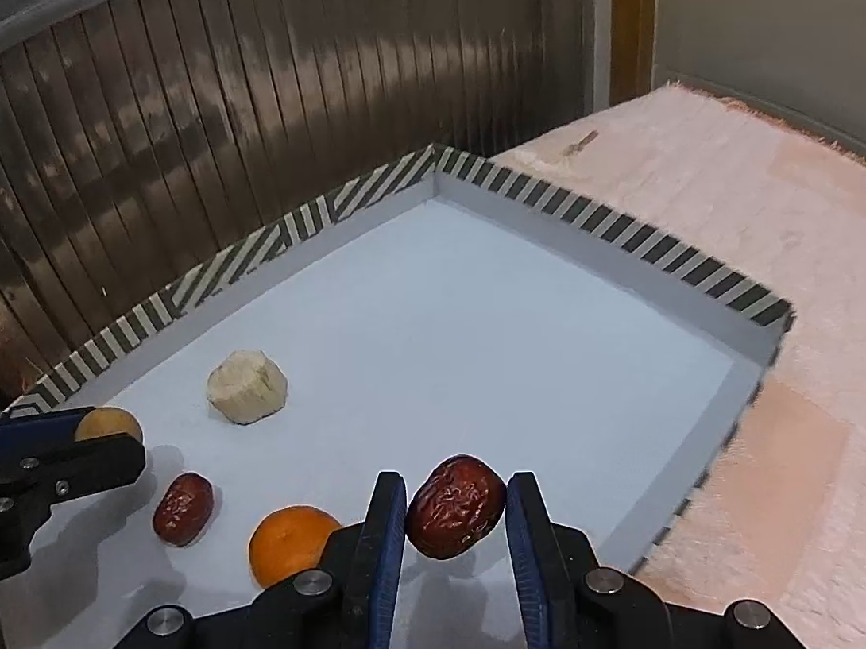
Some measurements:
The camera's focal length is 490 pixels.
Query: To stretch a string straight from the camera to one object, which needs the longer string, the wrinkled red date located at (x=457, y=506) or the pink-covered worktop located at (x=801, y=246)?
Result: the pink-covered worktop
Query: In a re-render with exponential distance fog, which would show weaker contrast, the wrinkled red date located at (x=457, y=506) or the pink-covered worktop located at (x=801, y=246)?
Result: the pink-covered worktop
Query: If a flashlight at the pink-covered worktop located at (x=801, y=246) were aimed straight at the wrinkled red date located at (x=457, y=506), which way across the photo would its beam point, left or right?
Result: left
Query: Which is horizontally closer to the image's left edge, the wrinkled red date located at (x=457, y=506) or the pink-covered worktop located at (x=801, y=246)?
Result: the wrinkled red date
